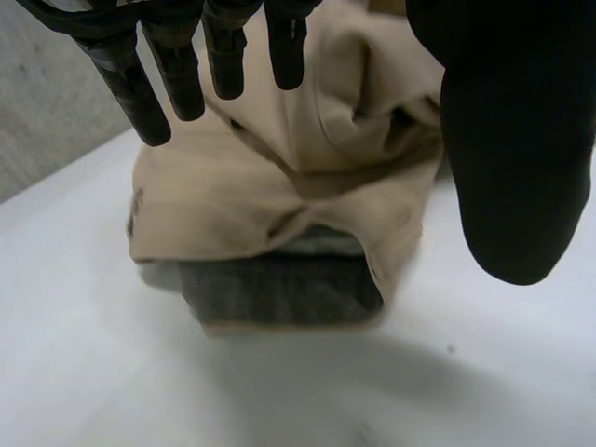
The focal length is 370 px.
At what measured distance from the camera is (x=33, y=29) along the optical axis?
1.878ft

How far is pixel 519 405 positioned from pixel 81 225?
1.630ft

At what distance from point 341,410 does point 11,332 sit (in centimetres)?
32.9

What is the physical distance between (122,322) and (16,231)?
277mm

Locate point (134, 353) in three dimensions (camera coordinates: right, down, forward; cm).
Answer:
(-14.1, 10.9, 31.1)

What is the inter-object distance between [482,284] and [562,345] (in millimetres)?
67

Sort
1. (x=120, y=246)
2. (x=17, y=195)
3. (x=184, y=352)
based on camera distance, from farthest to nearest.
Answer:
(x=17, y=195), (x=120, y=246), (x=184, y=352)

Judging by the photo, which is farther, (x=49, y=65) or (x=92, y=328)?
(x=49, y=65)

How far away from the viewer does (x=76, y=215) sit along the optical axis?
0.489 meters

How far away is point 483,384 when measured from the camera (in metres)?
0.241

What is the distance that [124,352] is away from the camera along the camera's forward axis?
0.314m

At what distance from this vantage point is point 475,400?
0.234 metres

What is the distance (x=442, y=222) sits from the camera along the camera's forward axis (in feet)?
1.172

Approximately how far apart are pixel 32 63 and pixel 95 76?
9.5 centimetres

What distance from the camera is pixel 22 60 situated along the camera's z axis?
0.568 metres

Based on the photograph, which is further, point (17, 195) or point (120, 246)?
point (17, 195)

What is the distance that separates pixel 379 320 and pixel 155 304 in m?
0.210

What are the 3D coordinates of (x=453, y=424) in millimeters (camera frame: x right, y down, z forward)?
(96, 123, 226)

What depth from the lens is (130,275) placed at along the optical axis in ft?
1.260

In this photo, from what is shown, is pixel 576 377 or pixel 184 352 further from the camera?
pixel 184 352

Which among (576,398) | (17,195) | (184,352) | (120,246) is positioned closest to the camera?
(576,398)

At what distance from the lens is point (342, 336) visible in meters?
0.285

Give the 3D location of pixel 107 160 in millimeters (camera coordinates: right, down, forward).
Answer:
(-316, -109, 601)
